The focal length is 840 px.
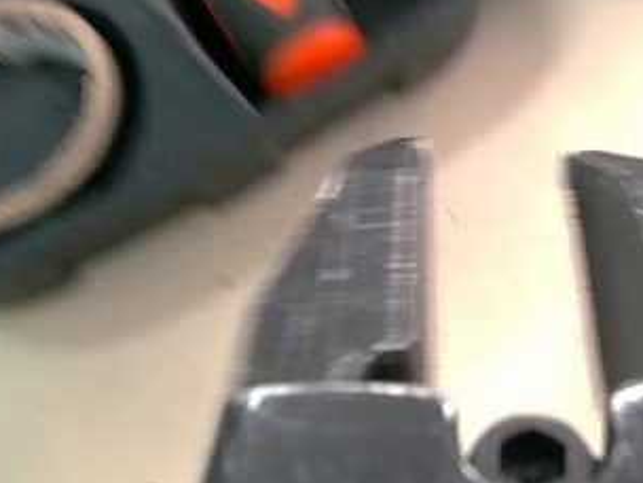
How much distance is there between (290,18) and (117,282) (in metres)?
0.063

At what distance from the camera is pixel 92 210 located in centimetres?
15.4

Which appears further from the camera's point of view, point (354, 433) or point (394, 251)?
point (394, 251)

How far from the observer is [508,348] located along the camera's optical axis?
15.9cm

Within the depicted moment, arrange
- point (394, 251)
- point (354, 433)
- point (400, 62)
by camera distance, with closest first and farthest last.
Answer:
point (354, 433) → point (394, 251) → point (400, 62)

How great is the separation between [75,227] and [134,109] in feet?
0.086

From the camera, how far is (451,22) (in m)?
0.155

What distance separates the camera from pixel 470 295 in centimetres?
16.4

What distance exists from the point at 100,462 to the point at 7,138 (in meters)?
0.064

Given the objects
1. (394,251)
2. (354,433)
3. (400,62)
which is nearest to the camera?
(354,433)

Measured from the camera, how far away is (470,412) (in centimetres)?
15.7

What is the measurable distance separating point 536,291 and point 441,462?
0.111 metres

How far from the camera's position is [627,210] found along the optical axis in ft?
0.268

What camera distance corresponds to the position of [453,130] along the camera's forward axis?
177 mm

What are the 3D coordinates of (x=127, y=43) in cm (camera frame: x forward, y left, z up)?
(17.0, 3.8, 3.9)

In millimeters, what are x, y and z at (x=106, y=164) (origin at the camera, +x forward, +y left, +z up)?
(162, 39, 15)

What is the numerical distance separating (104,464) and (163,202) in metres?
0.049

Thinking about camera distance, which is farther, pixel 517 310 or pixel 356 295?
pixel 517 310

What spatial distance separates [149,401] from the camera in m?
0.167

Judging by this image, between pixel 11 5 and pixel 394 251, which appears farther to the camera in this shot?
pixel 11 5

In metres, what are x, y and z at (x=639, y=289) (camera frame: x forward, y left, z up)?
(0.076, -0.030, -0.005)

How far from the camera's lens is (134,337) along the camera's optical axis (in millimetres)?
172

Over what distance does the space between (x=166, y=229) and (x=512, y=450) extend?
0.127 meters
